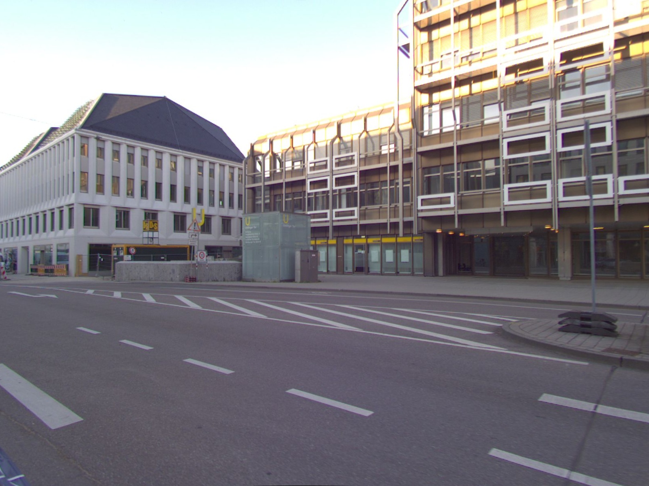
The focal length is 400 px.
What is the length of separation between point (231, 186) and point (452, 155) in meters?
31.1

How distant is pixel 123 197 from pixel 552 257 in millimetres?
37308

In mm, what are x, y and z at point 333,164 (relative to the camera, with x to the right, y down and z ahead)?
(704, -6079, 32328)

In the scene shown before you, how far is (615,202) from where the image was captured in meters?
20.0

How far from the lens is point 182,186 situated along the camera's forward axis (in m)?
44.2

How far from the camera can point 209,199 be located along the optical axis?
155ft

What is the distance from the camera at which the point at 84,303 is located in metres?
12.2

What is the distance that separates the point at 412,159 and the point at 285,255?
36.4ft

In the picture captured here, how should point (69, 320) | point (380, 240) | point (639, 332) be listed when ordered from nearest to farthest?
point (639, 332), point (69, 320), point (380, 240)

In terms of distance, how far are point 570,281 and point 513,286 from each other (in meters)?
4.95

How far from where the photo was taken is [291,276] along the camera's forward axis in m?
24.3

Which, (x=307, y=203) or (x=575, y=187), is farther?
(x=307, y=203)

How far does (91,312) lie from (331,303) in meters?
6.77

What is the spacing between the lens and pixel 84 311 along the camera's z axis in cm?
1035

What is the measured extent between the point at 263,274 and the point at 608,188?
18.7m

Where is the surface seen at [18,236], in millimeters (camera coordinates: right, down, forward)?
(-36762, -767, 46736)

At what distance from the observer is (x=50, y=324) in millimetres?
8282

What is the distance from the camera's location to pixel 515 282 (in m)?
23.7

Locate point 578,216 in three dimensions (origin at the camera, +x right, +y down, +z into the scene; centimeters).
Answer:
(1318, -133, 2174)

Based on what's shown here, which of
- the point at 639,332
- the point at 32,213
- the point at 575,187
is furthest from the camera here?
the point at 32,213

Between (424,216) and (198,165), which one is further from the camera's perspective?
(198,165)

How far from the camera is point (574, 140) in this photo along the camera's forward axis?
21989mm

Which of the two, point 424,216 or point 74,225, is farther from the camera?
point 74,225
